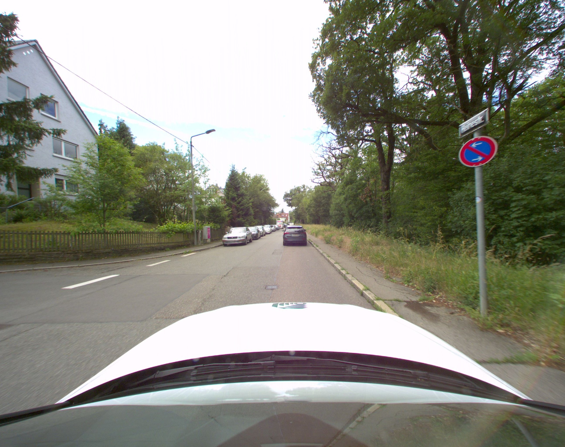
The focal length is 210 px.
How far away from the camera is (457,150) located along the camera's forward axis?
3.28 m

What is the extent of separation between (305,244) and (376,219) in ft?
29.2

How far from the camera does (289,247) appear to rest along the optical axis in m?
14.1

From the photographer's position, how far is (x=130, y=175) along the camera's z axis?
1104cm

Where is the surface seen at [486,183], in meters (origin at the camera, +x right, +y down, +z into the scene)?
(6.95, -1.32, 7.35)

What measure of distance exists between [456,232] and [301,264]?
822 centimetres

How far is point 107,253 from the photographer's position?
385 inches

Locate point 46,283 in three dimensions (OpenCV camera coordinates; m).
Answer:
(-6.37, 1.61, 5.61)

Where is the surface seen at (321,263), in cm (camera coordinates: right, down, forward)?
(137, 159, 831)

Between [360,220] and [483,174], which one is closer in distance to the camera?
[483,174]

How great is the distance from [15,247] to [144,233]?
4.25 m

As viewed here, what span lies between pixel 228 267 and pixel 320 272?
333 centimetres

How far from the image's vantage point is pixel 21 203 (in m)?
12.9

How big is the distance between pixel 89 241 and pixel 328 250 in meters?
12.1

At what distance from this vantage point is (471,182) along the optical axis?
8.63 meters

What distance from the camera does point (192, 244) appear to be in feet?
49.3

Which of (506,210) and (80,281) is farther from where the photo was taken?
(506,210)

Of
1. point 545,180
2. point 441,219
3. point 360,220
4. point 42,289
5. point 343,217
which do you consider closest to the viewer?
point 42,289

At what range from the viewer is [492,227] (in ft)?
25.7

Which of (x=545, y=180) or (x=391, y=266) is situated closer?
(x=391, y=266)

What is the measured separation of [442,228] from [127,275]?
13.8 metres

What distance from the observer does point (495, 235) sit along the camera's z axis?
726 centimetres

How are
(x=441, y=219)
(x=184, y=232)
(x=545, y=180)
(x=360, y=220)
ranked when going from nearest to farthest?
(x=545, y=180) < (x=441, y=219) < (x=184, y=232) < (x=360, y=220)
